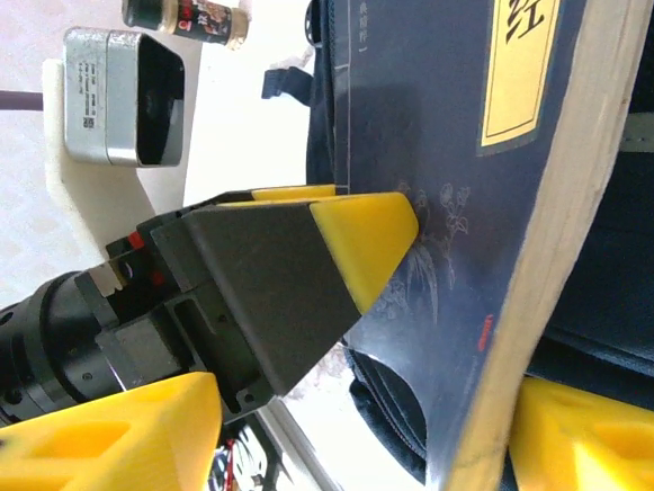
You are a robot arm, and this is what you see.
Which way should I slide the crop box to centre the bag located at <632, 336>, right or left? Right
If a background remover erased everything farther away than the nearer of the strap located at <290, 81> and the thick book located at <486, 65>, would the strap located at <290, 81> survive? No
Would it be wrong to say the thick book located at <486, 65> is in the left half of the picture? Yes
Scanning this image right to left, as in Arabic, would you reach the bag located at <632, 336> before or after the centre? Before
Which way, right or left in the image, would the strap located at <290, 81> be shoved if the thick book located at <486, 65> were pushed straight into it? Left
